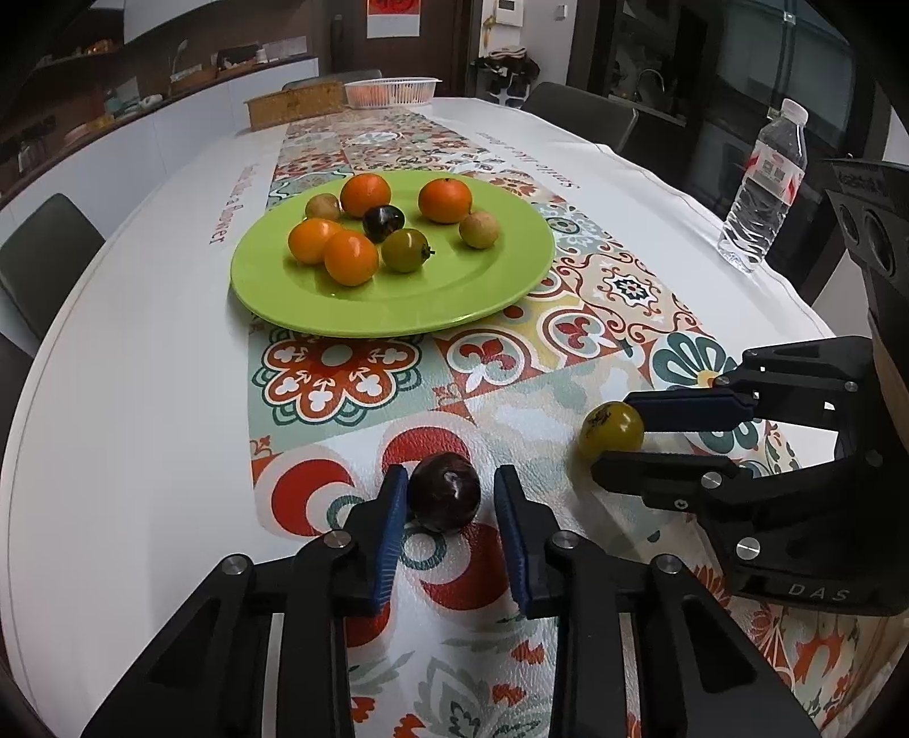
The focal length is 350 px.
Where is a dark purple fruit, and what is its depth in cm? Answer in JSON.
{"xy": [443, 487], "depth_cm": 11.1}
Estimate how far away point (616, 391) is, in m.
0.163
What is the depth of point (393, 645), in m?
0.095
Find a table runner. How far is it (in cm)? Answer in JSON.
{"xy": [449, 659], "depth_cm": 9.2}
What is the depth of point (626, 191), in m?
0.361
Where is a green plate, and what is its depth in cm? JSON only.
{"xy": [462, 285], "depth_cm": 18.8}
